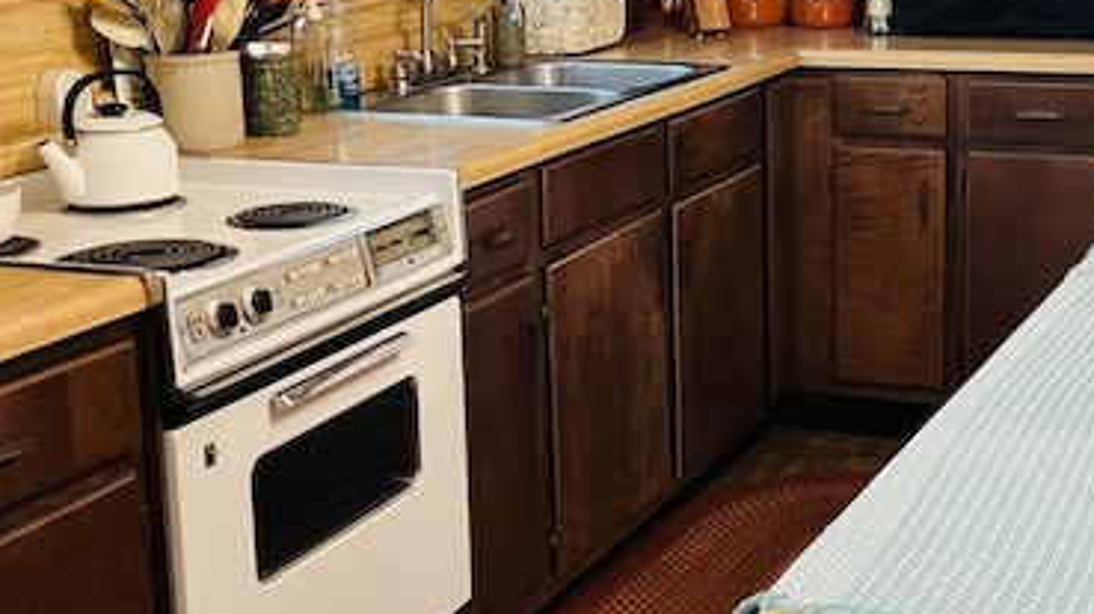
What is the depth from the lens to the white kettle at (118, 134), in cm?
257.2
